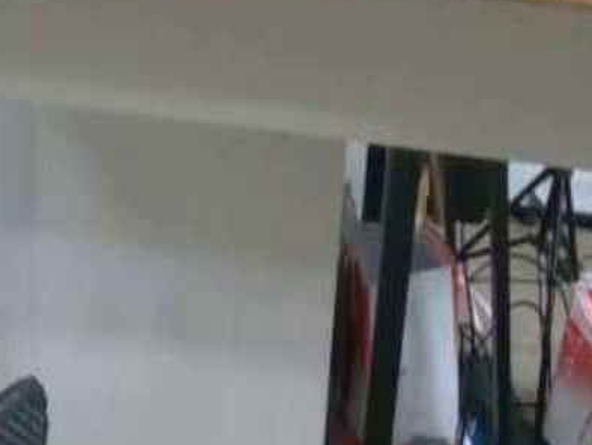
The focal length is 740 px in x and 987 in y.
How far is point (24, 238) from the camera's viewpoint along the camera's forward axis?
887mm

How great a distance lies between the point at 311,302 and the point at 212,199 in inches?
5.99

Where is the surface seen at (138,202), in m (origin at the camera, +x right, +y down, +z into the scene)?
(-0.184, -0.016, 0.872)

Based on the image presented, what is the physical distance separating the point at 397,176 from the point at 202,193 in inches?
10.40

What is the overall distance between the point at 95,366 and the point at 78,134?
0.22 m

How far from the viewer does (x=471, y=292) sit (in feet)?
4.17

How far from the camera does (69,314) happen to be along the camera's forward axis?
0.91 meters

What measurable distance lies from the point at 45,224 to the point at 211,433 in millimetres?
285

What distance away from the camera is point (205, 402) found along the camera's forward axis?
922 millimetres

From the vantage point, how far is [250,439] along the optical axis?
0.93 meters

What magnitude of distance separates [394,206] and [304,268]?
0.537 feet

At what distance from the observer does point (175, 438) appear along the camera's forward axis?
0.93 metres

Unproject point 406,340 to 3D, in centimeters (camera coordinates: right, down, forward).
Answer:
(17.4, 13.9, 111.9)

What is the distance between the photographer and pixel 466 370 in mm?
1529

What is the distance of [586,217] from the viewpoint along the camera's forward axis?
9.791 ft

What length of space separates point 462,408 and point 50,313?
0.83m

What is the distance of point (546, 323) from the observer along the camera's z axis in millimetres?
1592

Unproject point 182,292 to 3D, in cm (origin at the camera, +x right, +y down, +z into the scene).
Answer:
(-13.6, 6.6, 89.2)
